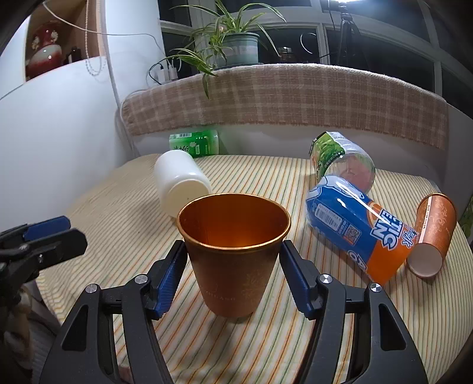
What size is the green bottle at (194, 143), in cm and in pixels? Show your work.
Physical size ≈ 11.1 cm
Opposite edges: (169, 147), (218, 141)
Size in pixels = √((218 − 169)² + (147 − 141)²) = 49 px
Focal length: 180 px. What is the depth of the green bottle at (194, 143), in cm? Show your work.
Distance from the camera = focal length × physical size / size in pixels = 180 × 11.1 / 49 = 40.8 cm
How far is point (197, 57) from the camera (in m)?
0.28
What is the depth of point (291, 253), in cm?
9.7
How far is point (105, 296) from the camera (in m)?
0.06
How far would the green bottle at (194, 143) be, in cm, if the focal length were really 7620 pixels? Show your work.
Distance from the camera = focal length × physical size / size in pixels = 7620 × 11.1 / 49 = 1726.2 cm
